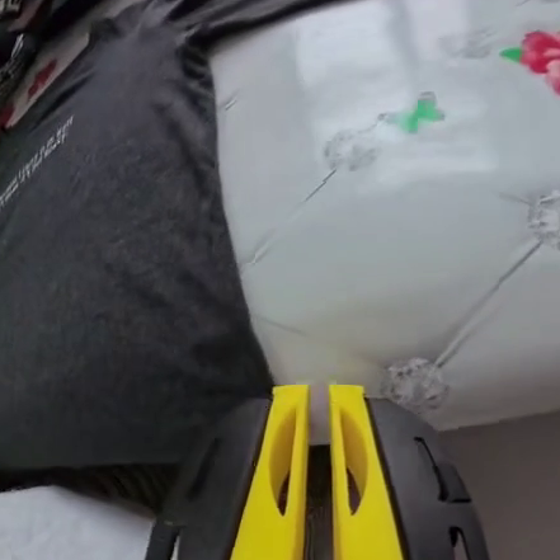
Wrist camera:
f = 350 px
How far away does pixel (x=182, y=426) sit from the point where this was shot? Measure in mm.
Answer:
Around 208 mm.
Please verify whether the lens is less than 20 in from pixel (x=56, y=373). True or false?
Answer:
True.
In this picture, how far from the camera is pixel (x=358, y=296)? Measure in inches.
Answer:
Around 7 in.
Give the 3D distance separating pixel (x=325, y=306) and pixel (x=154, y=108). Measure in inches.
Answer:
Around 9 in.
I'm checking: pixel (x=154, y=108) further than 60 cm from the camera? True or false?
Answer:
False.
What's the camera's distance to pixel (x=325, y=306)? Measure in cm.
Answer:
Around 18 cm.
